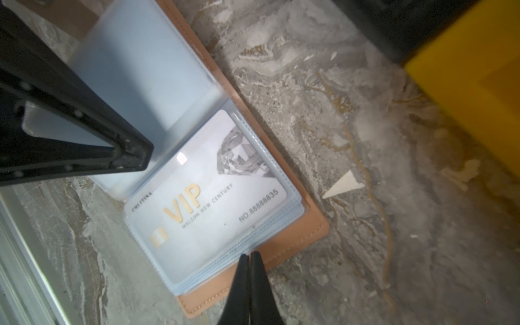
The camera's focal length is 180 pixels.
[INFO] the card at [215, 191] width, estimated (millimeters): 57
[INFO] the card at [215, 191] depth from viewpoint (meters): 0.100
